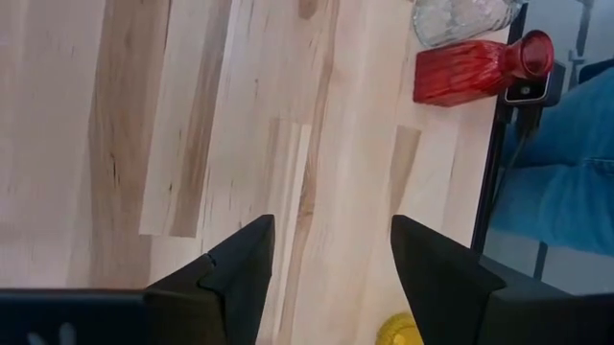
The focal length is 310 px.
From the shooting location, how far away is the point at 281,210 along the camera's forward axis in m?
0.29

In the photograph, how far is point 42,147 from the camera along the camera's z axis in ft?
0.73

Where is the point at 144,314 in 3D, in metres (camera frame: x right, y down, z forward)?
(-0.018, 0.016, 0.034)

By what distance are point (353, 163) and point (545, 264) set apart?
6.428ft

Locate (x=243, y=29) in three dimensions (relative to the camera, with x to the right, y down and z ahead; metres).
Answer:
(-0.056, -0.124, 0.262)

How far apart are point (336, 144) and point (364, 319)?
0.625 feet

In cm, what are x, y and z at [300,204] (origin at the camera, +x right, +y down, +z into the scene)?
(-0.8, 2.8, 29.5)

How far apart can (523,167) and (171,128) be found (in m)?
0.79

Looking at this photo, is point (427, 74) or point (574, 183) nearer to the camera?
point (427, 74)

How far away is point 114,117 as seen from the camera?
0.24 meters

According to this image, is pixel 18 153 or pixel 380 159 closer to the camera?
pixel 18 153

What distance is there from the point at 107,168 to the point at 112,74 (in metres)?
0.07

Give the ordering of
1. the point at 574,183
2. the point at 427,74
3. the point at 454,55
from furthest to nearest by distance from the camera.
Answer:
the point at 574,183, the point at 427,74, the point at 454,55

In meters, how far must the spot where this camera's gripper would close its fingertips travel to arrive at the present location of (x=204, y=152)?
0.18

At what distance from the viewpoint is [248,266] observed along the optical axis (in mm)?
73

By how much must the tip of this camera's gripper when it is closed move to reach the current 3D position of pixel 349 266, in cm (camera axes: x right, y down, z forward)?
(3.2, 7.5, 21.0)

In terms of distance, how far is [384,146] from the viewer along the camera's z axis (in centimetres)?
32.1

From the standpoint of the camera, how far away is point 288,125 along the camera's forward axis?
0.28 meters

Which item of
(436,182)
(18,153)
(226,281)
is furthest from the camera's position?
(436,182)

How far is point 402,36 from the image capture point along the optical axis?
1.039 feet

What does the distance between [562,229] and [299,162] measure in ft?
2.02

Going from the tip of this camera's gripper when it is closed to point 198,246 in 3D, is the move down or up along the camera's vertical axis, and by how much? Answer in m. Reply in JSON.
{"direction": "down", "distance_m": 0.042}

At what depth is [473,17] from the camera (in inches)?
10.47

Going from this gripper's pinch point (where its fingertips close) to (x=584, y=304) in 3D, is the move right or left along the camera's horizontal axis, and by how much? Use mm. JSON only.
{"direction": "right", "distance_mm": 27}

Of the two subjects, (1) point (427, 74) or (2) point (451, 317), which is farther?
(1) point (427, 74)

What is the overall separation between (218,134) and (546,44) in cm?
26.6

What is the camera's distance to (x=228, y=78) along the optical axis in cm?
26.2
